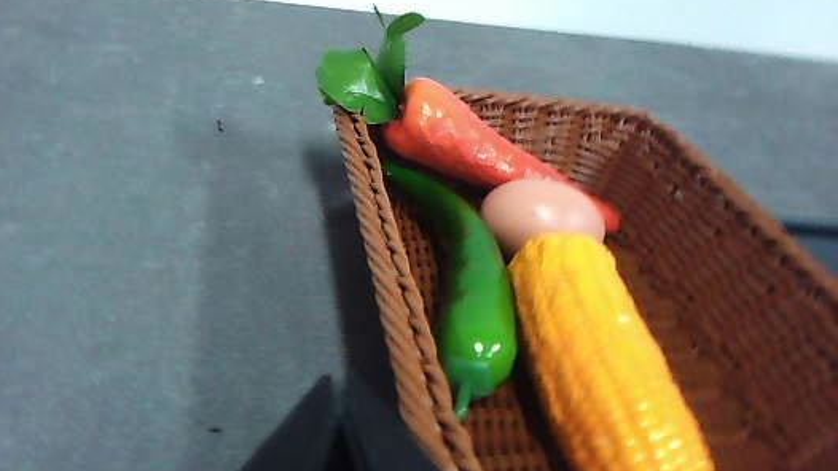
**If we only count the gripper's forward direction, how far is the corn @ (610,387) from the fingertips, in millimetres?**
100 millimetres

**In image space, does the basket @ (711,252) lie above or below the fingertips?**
above

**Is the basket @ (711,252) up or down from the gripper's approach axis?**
down

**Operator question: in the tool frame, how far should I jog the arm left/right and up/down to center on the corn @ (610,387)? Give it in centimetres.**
right 8.8 centimetres / down 6.4 centimetres

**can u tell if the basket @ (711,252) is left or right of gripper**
right

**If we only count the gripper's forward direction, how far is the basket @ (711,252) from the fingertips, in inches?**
8.5 inches

